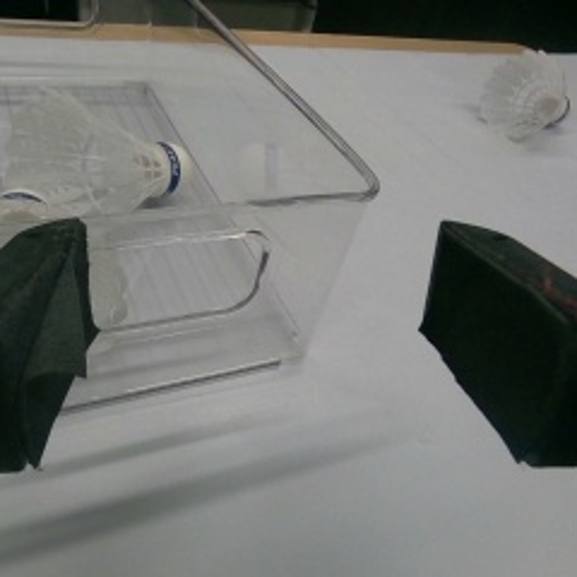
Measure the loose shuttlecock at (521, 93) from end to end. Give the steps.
True span: about 6.4 cm
Opposite edges: (495, 67), (551, 123)
Span in the image = sqrt((551 - 495)^2 + (123 - 67)^2) = 79 px
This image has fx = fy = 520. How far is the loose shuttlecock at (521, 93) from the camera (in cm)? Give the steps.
Depth = focal length * true span / span in the image = 520 * 6.4 / 79 = 42.1 cm
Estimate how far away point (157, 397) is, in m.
0.179
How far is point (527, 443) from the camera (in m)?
0.082
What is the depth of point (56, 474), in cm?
15.4
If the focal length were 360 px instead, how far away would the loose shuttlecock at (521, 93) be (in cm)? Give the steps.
Depth = focal length * true span / span in the image = 360 * 6.4 / 79 = 29.2 cm
